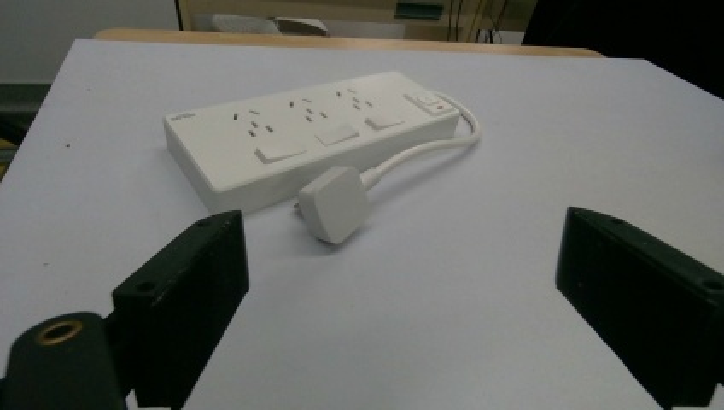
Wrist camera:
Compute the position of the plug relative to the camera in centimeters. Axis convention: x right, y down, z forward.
(-1.6, -0.3, 20.3)

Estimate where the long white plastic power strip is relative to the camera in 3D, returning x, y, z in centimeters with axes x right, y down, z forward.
(-7.0, -3.6, 23.3)

